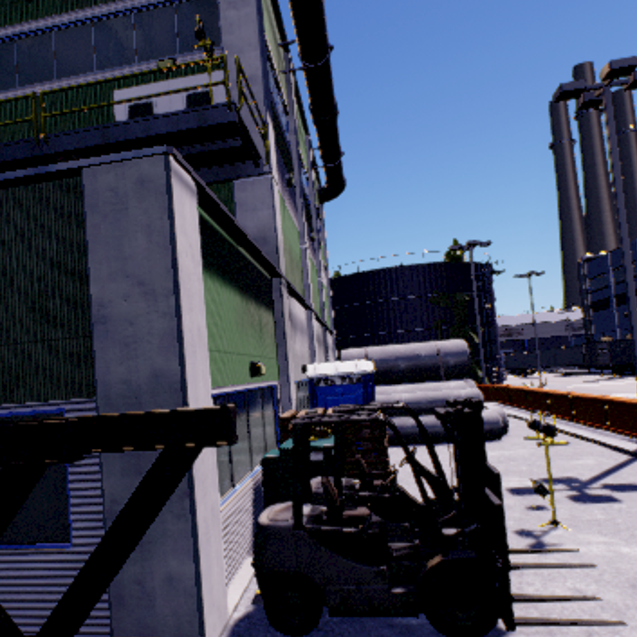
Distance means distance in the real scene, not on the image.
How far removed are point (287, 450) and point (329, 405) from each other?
518cm

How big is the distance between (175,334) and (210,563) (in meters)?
2.41

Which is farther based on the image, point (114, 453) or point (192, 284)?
point (192, 284)

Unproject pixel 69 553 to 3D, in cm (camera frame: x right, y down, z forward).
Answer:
(-266, 250, 573)

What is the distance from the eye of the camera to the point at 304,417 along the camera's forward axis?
7002 mm

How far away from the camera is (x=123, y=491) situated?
553 centimetres

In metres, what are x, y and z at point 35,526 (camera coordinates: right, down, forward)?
(-3.14, 2.30, 5.91)

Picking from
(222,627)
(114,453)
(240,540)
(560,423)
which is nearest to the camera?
(114,453)

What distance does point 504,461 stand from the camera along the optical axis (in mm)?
16048

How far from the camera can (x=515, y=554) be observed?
8298 millimetres

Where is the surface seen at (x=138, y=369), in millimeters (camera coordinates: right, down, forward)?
(-1845, 518, 5634)

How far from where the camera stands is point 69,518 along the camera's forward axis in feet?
19.1

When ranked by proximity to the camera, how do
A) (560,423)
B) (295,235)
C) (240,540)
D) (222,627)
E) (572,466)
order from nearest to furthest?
(222,627) → (240,540) → (572,466) → (295,235) → (560,423)

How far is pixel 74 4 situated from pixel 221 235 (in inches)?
420

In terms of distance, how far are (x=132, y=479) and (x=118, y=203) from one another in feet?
9.29

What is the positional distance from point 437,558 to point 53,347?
4.59 m

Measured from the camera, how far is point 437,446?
19.6 meters

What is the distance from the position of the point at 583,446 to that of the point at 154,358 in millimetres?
15573

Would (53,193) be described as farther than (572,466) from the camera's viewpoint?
No

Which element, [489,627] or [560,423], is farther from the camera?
[560,423]

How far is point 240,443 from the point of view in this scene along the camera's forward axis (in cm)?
932

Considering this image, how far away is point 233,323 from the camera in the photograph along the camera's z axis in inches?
358

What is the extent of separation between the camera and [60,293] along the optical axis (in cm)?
599
